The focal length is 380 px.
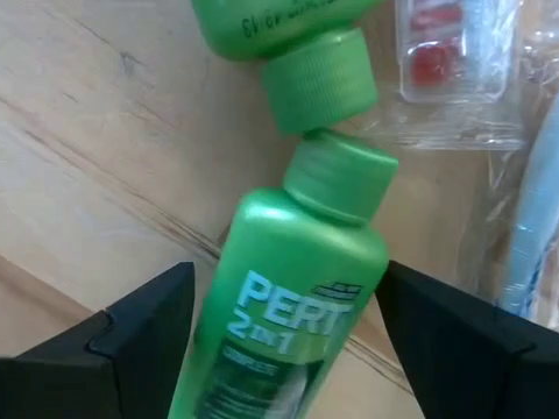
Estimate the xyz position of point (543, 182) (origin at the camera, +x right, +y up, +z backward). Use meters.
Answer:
(0.065, 0.007, -0.096)

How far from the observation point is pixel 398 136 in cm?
9.4

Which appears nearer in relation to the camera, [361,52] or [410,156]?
[361,52]

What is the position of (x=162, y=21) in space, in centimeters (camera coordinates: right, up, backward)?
(-2.8, 4.4, -8.7)

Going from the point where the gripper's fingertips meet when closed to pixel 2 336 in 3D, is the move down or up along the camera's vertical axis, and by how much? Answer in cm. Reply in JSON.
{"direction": "down", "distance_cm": 2.4}

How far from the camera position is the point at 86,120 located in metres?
0.095

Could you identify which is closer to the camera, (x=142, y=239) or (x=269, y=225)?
(x=269, y=225)

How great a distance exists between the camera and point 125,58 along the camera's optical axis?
0.090 metres

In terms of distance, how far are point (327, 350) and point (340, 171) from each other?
0.142 feet

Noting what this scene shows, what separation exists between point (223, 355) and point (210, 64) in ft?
0.231

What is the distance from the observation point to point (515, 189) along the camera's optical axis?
0.101 meters

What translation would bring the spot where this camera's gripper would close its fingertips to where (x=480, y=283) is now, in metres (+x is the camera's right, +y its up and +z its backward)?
(0.053, -0.002, -0.002)

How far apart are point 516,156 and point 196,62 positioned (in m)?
0.083

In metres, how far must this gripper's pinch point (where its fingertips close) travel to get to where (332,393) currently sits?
0.048

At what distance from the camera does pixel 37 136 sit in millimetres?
96

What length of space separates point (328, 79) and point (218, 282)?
0.052m

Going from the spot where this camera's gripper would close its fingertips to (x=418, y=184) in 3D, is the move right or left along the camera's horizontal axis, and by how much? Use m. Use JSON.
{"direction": "right", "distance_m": 0.032}

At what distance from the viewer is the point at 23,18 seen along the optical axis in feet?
0.283

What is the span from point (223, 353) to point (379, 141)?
64 millimetres

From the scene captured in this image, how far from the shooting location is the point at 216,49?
0.072 m

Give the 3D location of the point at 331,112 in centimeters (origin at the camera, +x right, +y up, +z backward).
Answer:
(1.0, 1.9, -7.3)

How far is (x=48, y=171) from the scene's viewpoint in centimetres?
10.0

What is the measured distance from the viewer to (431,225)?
10.5cm
